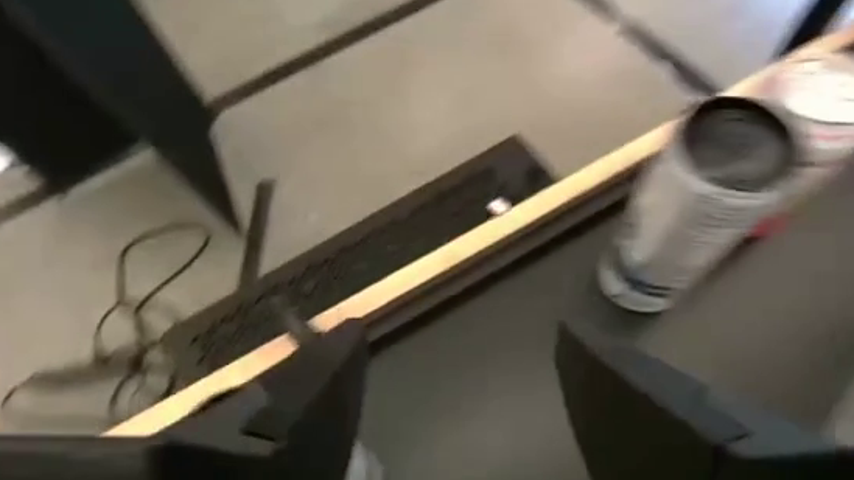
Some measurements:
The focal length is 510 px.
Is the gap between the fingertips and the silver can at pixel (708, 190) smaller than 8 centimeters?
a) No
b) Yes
a)
